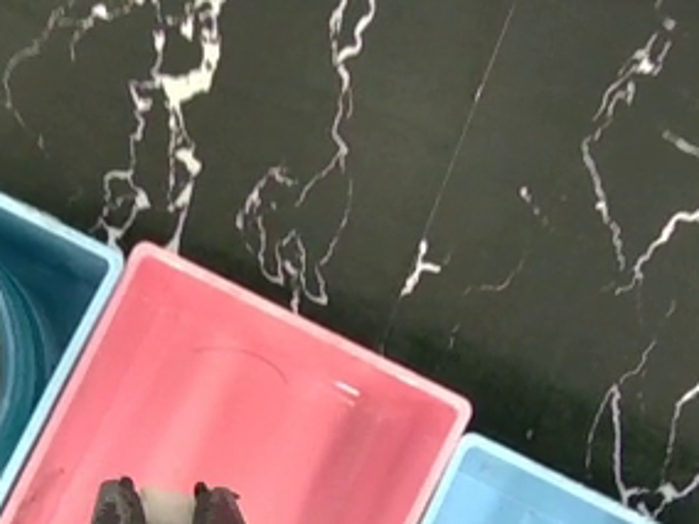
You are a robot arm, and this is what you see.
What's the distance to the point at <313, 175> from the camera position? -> Roughly 27.2 cm
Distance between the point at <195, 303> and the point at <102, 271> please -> Roughly 2.1 cm
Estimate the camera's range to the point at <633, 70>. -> Roughly 29.1 cm
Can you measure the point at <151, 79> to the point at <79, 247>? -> Roughly 9.6 cm
